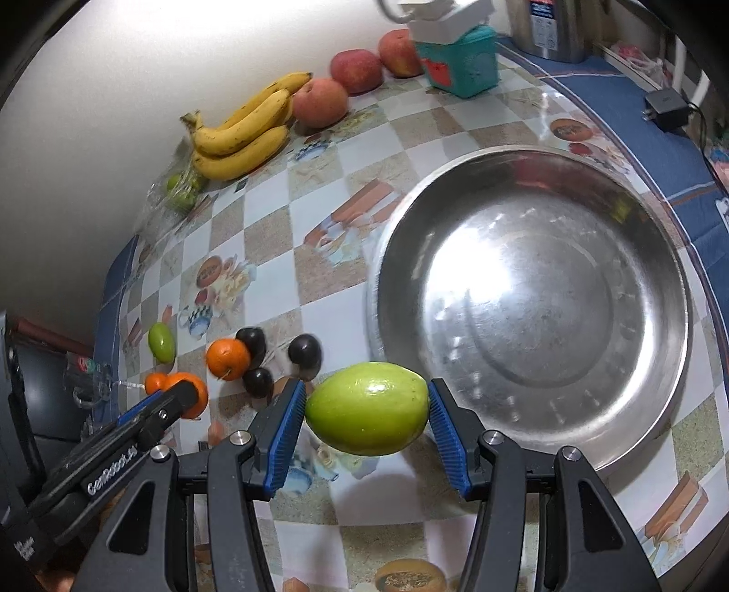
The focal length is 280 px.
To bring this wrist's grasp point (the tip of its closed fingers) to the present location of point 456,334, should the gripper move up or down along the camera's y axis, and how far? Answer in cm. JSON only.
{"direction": "up", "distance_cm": 2.3}

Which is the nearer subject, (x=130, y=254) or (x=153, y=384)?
(x=153, y=384)

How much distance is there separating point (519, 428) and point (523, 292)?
0.09m

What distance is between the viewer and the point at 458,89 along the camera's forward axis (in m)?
0.22

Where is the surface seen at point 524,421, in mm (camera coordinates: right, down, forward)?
(100, 68, 144)

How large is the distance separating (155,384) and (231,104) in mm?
434

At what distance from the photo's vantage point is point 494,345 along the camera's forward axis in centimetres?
16.6

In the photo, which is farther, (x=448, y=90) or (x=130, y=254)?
(x=130, y=254)

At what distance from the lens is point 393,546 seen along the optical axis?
0.477 feet

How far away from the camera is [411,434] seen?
3.64 inches

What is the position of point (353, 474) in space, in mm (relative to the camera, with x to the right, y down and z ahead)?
(-7, 115, 176)

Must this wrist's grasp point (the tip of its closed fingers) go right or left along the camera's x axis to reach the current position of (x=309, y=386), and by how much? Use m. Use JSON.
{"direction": "left", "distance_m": 0.043}

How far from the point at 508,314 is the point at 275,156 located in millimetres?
340

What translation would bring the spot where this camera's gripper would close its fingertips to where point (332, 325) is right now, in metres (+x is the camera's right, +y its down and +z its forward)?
(-0.025, -0.027, 0.086)

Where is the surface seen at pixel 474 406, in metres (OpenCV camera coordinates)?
(0.070, 0.059, 0.159)

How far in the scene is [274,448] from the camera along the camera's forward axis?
7.0 cm

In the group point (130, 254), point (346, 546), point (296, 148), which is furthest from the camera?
point (130, 254)

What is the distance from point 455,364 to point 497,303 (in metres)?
0.05

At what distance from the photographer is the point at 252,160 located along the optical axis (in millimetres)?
312

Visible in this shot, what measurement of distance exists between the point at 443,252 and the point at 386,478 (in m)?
0.17

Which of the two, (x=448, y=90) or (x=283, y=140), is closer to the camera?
(x=448, y=90)

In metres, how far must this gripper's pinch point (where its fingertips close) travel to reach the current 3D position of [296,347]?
0.09

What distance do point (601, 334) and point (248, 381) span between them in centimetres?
26.4

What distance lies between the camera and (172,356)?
281 mm

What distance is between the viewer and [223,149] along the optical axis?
0.30 m

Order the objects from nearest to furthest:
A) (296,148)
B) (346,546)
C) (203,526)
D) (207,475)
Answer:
(207,475), (346,546), (203,526), (296,148)

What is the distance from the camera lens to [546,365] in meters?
0.15
